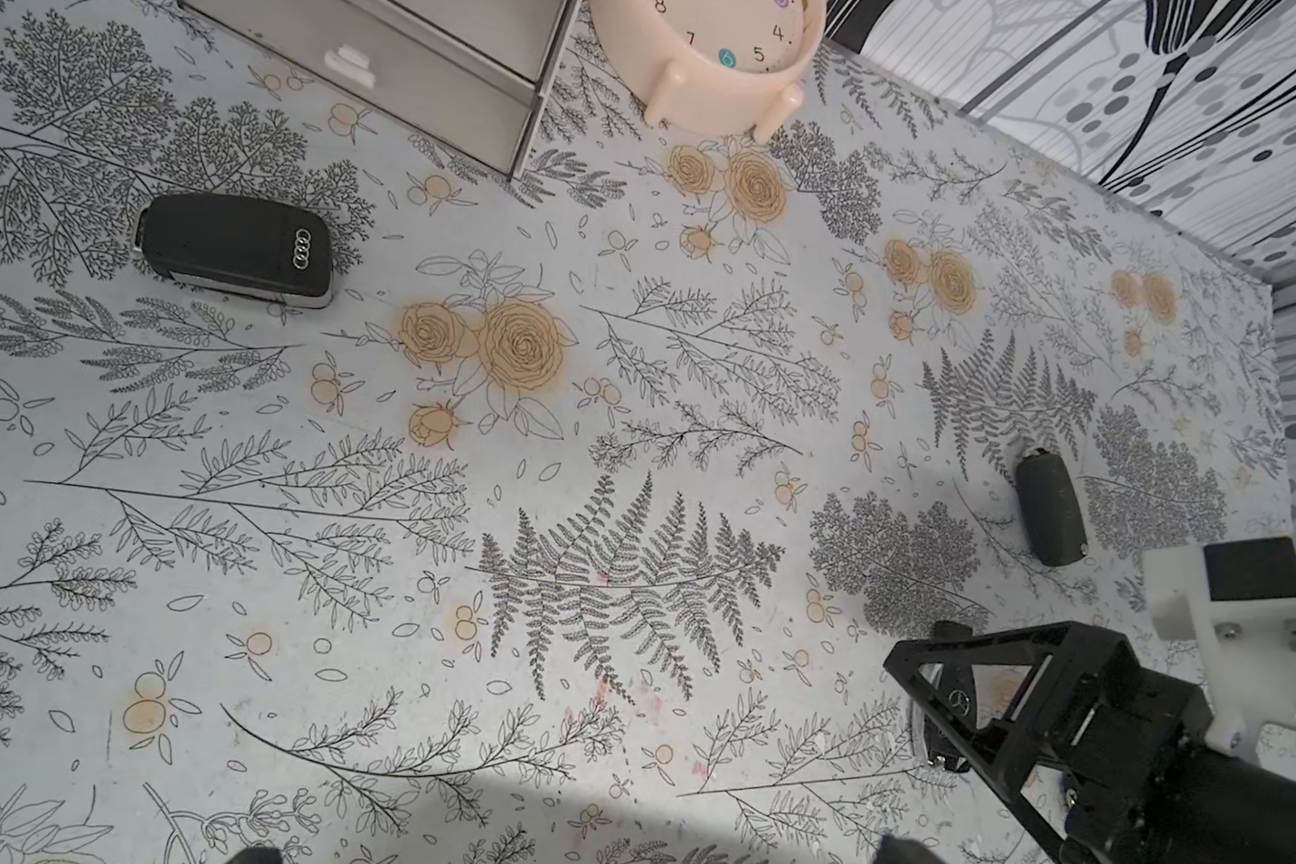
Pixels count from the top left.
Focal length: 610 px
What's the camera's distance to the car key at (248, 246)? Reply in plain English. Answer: 23.3cm, roughly.
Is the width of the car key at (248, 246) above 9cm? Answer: no
